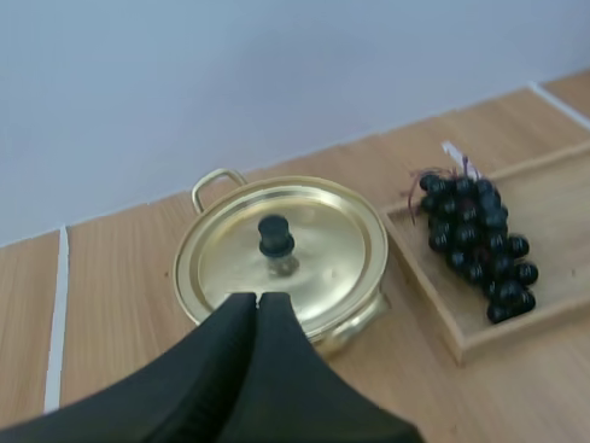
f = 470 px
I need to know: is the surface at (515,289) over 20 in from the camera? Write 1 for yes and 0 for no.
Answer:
0
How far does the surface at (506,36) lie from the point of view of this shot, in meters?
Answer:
Approximately 0.545 m
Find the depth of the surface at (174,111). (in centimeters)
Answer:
Approximately 48.8 cm
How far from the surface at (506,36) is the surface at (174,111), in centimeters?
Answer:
Approximately 40.0 cm
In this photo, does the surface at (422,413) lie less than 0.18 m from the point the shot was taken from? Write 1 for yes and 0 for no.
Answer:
0
